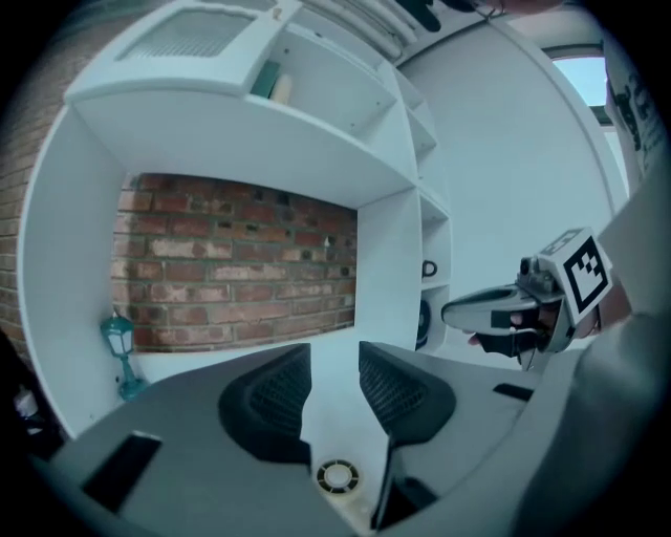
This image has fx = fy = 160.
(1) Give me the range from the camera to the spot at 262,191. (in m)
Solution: 0.460 m
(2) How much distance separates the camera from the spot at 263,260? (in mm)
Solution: 474 mm
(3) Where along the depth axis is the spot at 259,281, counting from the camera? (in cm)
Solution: 46.6 cm
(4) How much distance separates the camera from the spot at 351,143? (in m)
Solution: 0.245 m
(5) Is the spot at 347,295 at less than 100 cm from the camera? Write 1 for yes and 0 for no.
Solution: 1
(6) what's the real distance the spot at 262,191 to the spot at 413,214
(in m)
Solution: 0.461 m
